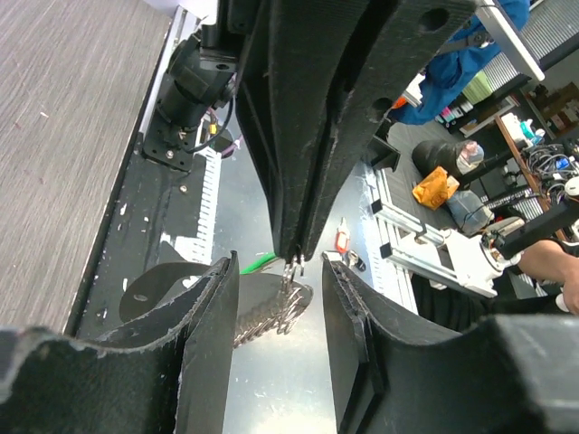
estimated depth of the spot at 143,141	48.7 cm
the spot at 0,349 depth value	3.2 cm
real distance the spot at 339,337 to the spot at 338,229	58.4 cm
